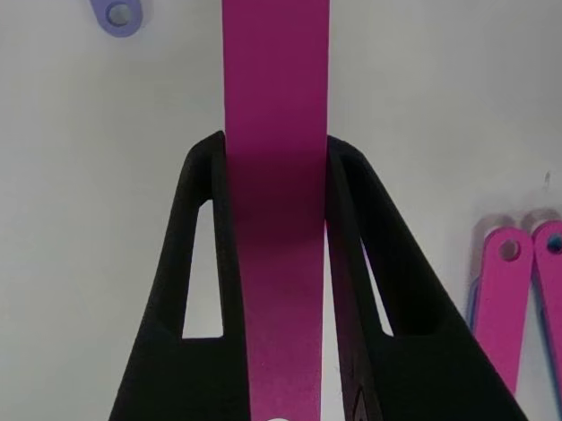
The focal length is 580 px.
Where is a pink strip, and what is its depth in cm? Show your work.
Position in the image: (276, 40)
Edge pixels: (226, 148), (326, 148)
Size in pixels = 326 - 226 = 100 px
True size ~ 2.1 cm
Depth = focal length * true size / size in pixels = 580 * 2.1 / 100 = 12.2 cm
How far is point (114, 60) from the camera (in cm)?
23.7
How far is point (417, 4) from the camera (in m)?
0.237
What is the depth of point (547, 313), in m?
0.237
